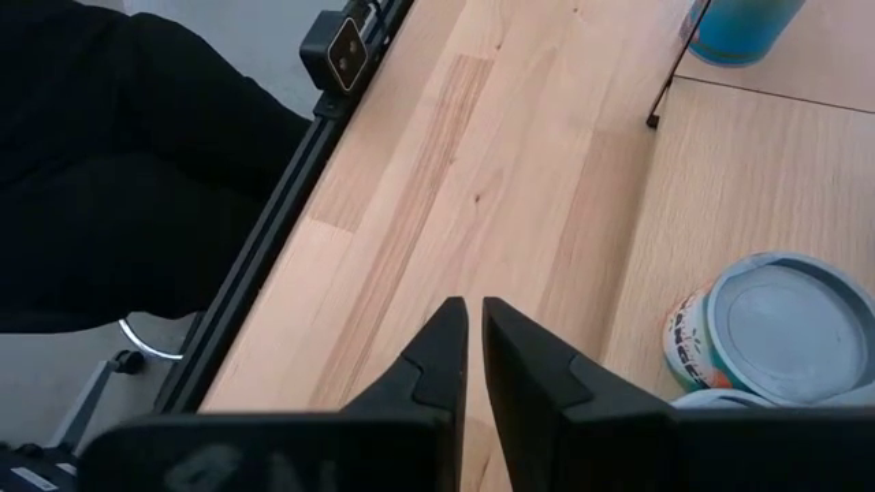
How far is the can @ [743, 26] from where the picture was taken?
A) 0.310 m
B) 0.632 m
A) 0.310 m
Left or right: which way must the jaws travel to line up with the can @ [743, 26]?
A) right
B) left
A) right
From the camera's perspective on the wrist, up or down to point at the can @ [743, 26]?
A) up
B) down
A) up
